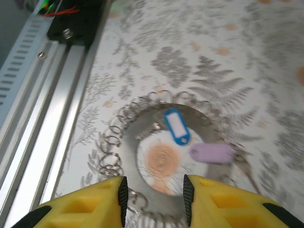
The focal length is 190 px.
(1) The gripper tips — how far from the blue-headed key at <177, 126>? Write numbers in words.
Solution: Fifteen centimetres.
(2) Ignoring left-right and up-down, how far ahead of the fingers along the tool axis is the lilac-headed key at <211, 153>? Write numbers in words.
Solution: Eleven centimetres.
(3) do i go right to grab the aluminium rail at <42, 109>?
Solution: No.
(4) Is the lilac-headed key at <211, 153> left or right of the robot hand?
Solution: Right.
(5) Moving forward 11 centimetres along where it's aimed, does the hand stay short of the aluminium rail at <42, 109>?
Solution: Yes.
